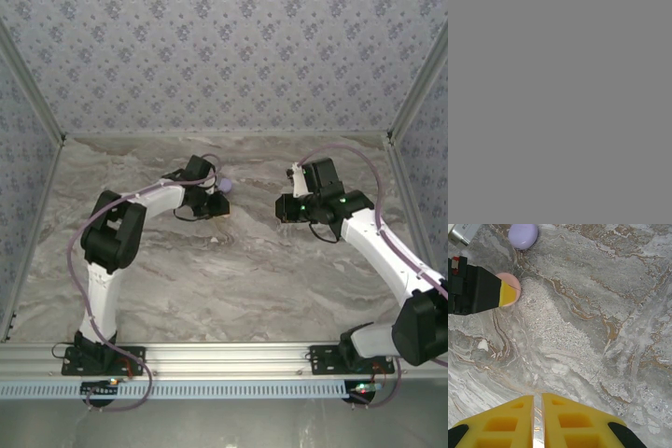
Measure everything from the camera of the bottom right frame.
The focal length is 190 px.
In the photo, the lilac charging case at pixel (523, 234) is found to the left of the gripper.
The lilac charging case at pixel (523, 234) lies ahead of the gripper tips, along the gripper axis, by 26.7 centimeters.
